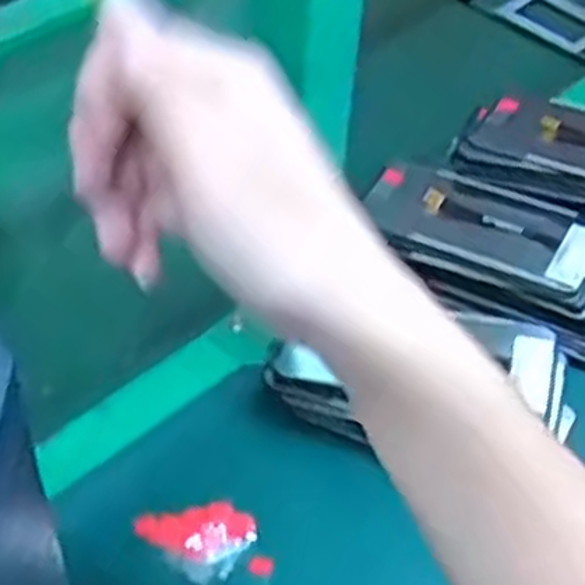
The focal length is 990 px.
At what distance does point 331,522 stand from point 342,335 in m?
0.246

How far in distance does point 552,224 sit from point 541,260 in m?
0.035

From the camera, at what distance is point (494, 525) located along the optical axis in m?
0.349

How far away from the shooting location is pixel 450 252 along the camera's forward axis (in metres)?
0.640

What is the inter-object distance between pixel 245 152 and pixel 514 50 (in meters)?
0.717

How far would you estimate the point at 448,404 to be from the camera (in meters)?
0.333

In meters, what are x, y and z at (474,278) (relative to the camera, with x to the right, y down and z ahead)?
(0.117, -0.008, 0.642)

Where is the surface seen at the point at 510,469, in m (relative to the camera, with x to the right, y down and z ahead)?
(0.076, 0.062, 0.340)

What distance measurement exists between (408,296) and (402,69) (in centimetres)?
73.0

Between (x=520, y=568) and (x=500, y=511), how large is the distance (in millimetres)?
24

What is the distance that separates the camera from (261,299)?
0.323 meters

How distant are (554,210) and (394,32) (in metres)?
0.392

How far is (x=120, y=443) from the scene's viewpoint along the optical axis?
22.63 inches

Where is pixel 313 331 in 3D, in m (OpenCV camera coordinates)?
(0.007, 0.013, 0.329)

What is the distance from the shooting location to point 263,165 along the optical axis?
1.041 feet

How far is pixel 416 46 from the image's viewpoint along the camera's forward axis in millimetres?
1012

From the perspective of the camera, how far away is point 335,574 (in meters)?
0.529

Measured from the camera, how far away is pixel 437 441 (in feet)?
1.132
